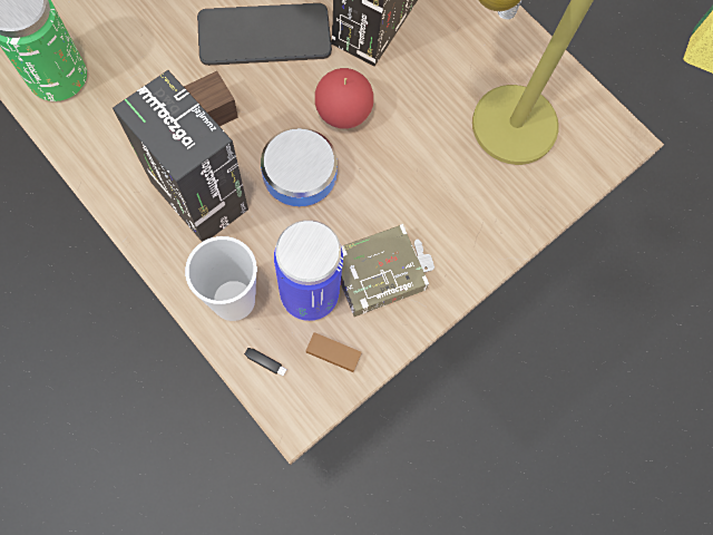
the jar near (x=309, y=269) further than 26 centimeters from cam
yes
the box near (x=381, y=271) further than 55 centimeters from cam
yes
the block near (x=333, y=352) further than 200 centimeters from cam
no
the cup near (x=223, y=276) further than 100 centimeters from cam
no
